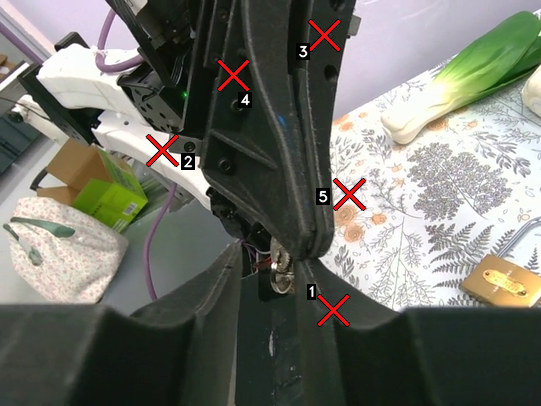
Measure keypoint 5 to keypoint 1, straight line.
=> approximately 45.3 cm
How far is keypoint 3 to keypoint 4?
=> approximately 4.2 cm
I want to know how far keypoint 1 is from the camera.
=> approximately 7.6 cm
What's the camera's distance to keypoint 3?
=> approximately 14.1 cm
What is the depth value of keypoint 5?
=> approximately 51.4 cm
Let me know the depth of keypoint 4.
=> approximately 14.4 cm
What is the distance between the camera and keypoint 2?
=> approximately 44.2 cm
